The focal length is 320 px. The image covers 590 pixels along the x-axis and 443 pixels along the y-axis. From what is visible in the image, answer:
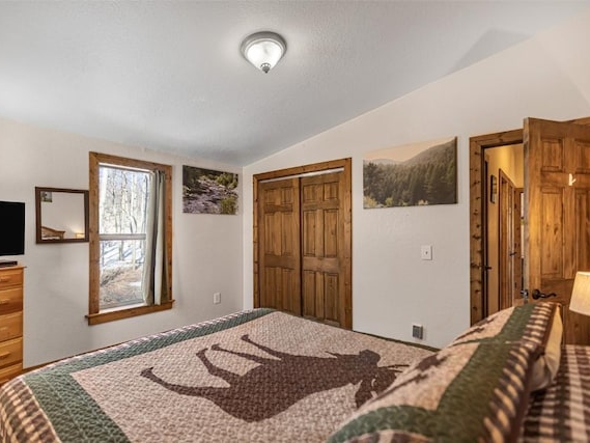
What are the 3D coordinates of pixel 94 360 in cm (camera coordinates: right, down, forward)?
(-93, 64, 144)

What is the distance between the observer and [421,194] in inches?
119

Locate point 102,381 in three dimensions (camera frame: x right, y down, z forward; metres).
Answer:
(-0.77, 0.64, 1.25)

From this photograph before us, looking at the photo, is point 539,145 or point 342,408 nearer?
point 342,408

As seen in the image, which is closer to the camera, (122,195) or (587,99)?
(587,99)

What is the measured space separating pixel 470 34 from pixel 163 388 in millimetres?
2907

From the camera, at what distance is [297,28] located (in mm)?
2029

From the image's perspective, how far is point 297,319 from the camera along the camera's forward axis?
2.17m

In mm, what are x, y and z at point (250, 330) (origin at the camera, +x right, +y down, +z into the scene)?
(-271, 659, 1911)

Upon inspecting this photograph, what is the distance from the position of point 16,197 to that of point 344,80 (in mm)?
2986

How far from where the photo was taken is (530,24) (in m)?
2.33

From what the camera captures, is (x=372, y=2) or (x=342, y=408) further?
(x=372, y=2)

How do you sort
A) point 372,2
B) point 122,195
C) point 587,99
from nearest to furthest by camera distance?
point 372,2 < point 587,99 < point 122,195

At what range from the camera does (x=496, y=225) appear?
362cm

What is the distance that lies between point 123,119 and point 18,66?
2.85 ft

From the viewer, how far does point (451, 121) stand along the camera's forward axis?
289cm

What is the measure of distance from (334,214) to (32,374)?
3.00 m

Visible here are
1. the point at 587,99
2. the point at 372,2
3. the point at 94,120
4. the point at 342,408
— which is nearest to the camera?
the point at 342,408

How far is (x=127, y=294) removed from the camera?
3.52 metres

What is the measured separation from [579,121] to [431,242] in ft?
4.46

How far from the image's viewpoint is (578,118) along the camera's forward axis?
2.34 m

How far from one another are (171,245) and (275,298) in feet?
5.08

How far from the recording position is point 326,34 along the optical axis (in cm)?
211
